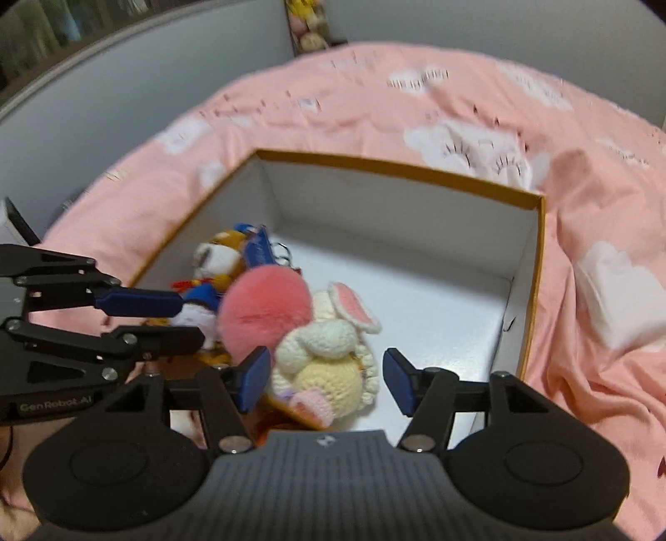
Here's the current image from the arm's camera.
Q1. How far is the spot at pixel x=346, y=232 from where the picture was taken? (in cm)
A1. 36.5 centimetres.

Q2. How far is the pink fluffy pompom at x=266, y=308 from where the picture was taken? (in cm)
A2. 22.5 centimetres.

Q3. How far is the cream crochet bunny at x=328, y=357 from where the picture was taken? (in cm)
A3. 21.2 centimetres.

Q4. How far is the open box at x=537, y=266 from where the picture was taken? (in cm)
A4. 17.6 centimetres.

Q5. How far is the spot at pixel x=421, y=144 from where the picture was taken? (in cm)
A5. 41.9 centimetres.

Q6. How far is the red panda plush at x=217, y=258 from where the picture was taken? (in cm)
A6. 25.9 centimetres.

